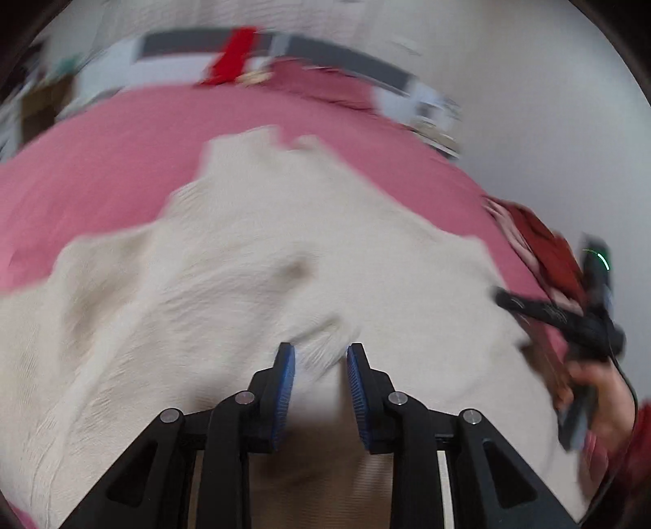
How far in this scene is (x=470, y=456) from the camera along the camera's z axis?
0.164ft

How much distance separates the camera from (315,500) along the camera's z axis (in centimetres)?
7.3

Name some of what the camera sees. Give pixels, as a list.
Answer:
- cream knitted sweater (243, 252)

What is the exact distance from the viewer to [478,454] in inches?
1.94
